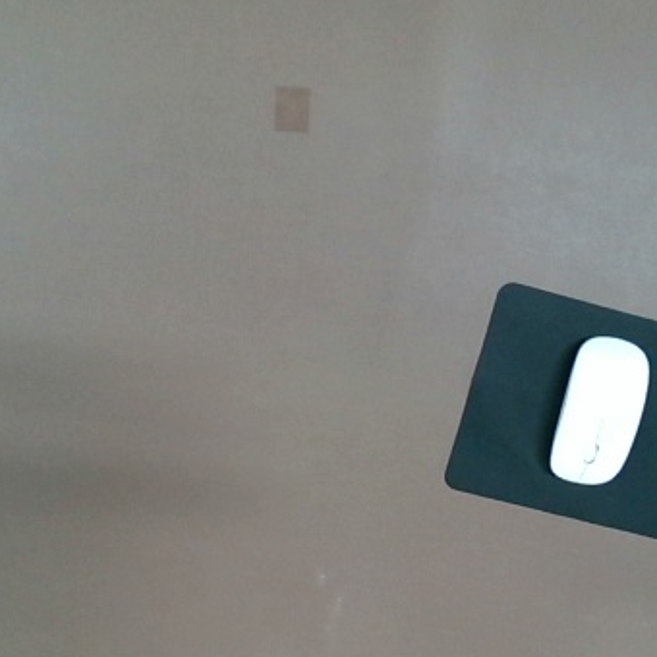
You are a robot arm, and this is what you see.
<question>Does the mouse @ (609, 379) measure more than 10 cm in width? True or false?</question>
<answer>False</answer>
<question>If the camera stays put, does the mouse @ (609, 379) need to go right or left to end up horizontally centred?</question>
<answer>Left</answer>
